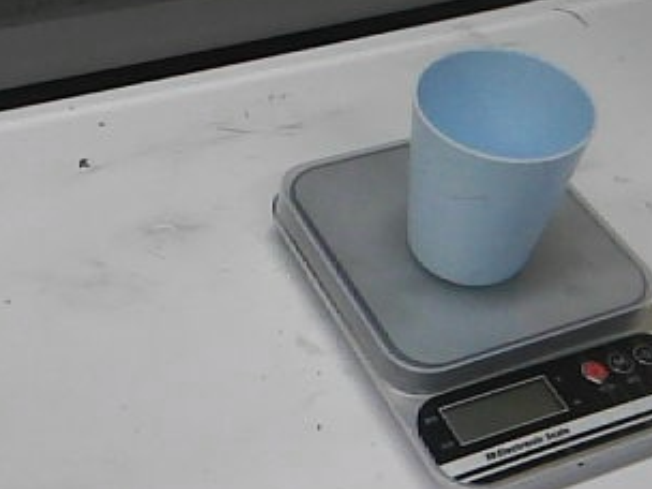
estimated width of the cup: 68 millimeters
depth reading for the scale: 464 millimeters
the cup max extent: 100 millimeters
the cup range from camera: 466 millimeters
